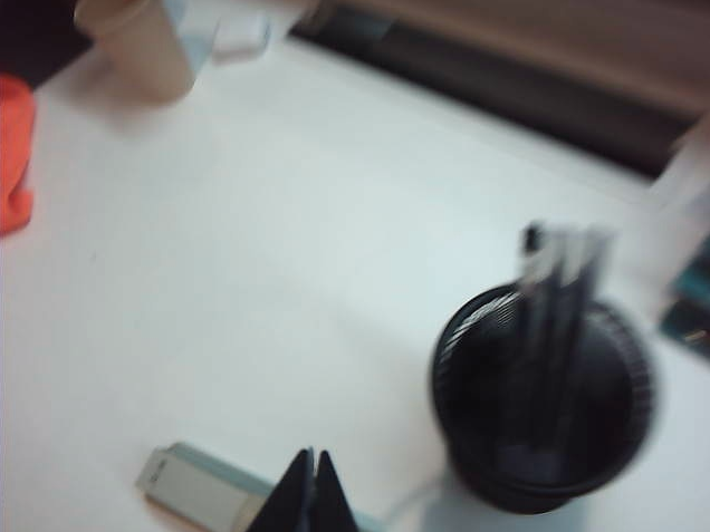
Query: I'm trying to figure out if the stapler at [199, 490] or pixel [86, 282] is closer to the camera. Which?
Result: the stapler at [199, 490]
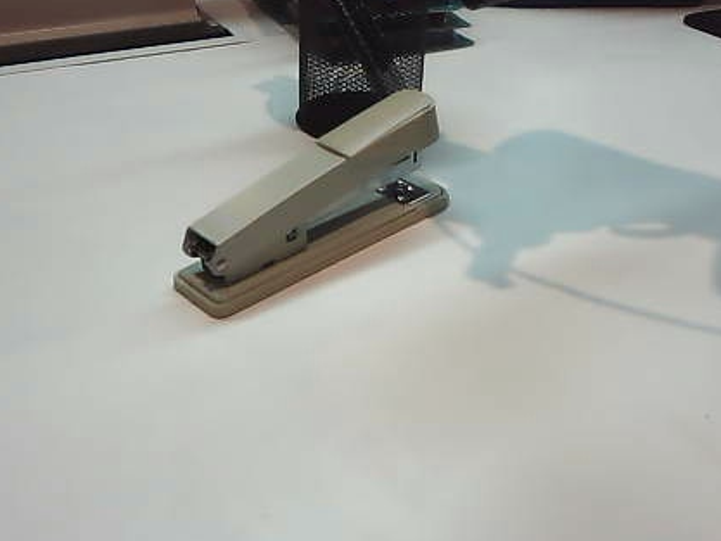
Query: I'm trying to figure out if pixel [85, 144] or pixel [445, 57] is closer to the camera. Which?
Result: pixel [85, 144]
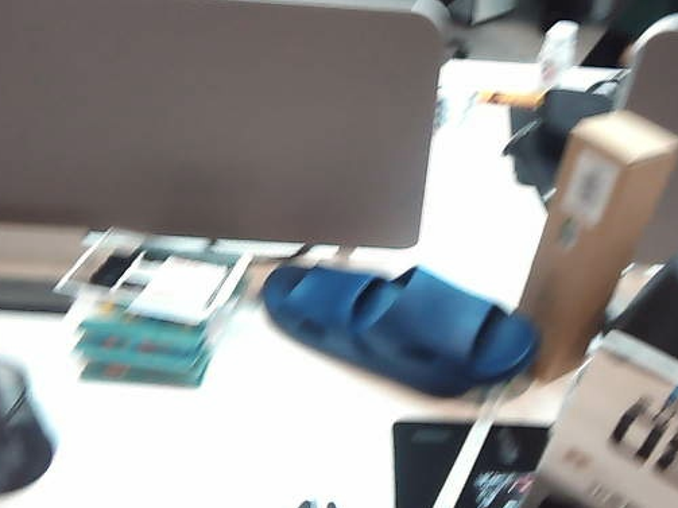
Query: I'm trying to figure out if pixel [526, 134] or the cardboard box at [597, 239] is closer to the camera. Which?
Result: the cardboard box at [597, 239]
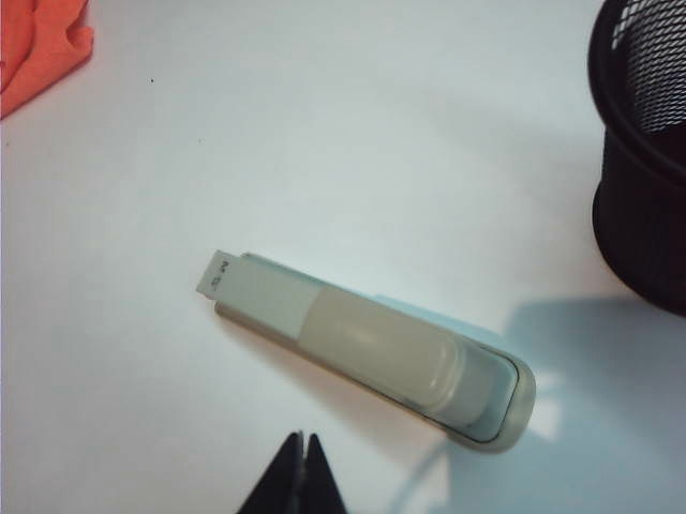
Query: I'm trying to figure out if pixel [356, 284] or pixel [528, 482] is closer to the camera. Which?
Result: pixel [528, 482]
